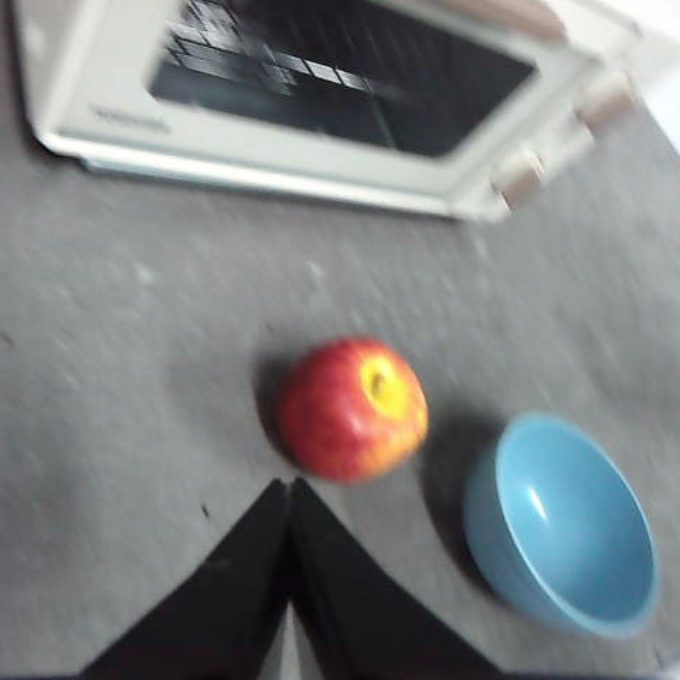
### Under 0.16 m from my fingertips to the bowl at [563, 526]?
nope

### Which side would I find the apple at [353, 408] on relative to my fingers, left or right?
Easy: right.

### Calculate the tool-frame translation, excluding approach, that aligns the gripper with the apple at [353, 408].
It's 3.0 cm to the right and 6.9 cm down.

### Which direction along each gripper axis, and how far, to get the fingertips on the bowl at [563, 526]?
The fingertips will meet the bowl at [563, 526] after a gripper-frame move of 17.4 cm to the right, 18.6 cm down and 24.2 cm forward.

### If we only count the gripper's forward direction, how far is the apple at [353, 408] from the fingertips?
Estimated 17.5 cm.

